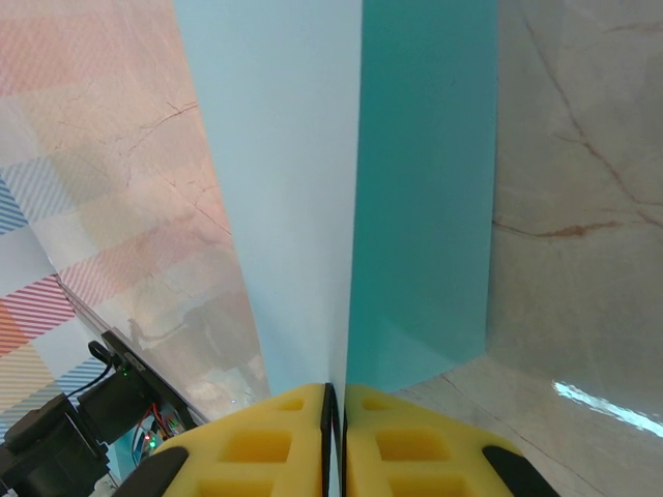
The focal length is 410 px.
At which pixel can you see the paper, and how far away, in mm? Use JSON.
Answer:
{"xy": [414, 206], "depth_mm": 82}

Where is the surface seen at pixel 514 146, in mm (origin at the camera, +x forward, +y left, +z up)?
(70, -32, 18)

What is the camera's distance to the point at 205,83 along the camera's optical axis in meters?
0.120

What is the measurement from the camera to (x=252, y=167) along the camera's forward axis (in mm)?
122

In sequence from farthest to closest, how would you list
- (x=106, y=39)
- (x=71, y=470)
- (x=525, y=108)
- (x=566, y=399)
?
(x=71, y=470), (x=106, y=39), (x=566, y=399), (x=525, y=108)

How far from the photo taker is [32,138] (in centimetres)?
31.2

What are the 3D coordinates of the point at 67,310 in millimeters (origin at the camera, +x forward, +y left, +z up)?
(672, 431, -100)

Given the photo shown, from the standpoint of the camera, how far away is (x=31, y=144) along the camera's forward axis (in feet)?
1.055

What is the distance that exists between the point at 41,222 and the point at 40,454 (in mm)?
259

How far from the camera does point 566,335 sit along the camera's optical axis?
8.0 cm

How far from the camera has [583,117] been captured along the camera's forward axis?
61 mm

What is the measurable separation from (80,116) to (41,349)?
1.968 feet

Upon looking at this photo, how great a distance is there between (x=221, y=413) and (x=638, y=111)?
31.5 cm

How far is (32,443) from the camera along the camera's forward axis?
0.367m

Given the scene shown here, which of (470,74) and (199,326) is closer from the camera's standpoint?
(470,74)

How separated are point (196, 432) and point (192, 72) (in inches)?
4.07

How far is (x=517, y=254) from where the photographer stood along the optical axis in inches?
3.11

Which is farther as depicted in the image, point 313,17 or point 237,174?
point 237,174
